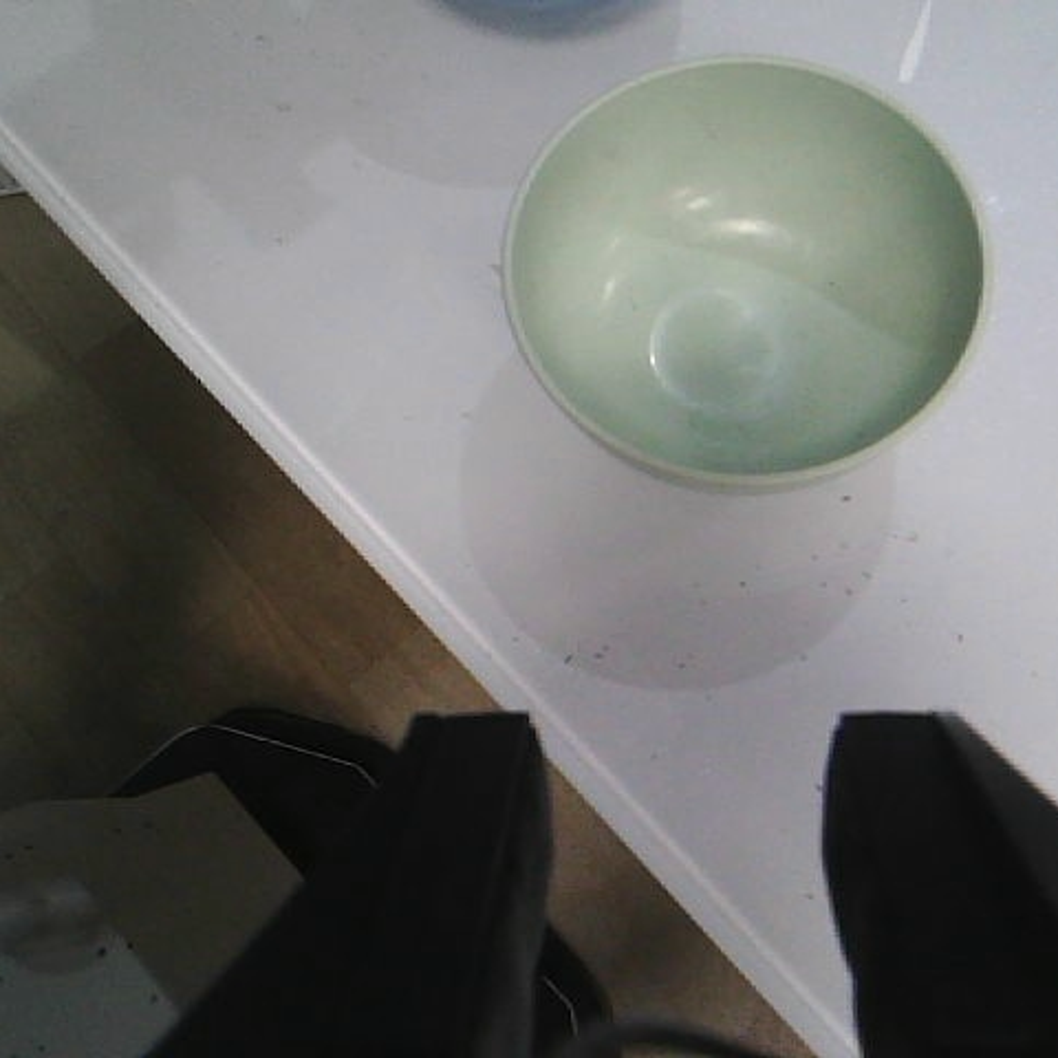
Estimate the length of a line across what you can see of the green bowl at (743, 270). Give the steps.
Real size ≈ 12.6 cm
Opposite edges: (585, 111), (903, 429)
Size in the image = sqrt((903 - 585)^2 + (429 - 111)^2) = 450 px
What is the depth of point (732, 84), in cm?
31.8
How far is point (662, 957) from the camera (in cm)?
102.8
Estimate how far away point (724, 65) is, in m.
0.31
